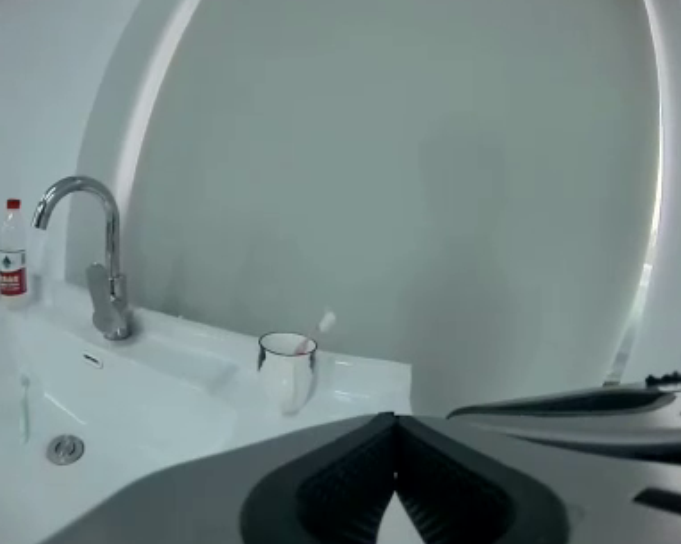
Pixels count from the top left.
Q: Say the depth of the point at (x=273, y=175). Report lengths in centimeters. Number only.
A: 59.8
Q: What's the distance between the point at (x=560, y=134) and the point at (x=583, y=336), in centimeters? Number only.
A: 57.5
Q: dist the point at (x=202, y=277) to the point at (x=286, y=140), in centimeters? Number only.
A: 37.2
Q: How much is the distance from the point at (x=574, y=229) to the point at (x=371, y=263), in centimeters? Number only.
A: 55.3
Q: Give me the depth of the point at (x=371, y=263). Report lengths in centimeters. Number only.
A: 59.5
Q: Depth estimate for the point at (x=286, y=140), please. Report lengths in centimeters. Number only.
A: 59.0
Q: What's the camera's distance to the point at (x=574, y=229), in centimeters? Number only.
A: 54.2
